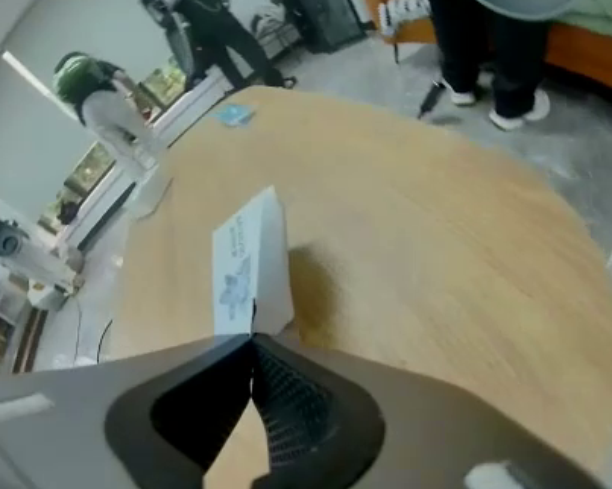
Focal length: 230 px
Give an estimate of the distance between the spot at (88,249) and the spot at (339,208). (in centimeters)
roughly 333.5 centimeters
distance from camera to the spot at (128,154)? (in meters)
Roughly 1.220 meters from the viewpoint.
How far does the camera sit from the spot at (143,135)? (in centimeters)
About 125.8 centimeters.
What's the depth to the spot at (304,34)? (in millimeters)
1670 millimeters.
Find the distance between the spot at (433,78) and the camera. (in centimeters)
The camera is 91.7 centimeters from the spot at (433,78).
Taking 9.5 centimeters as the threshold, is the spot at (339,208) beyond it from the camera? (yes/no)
Yes
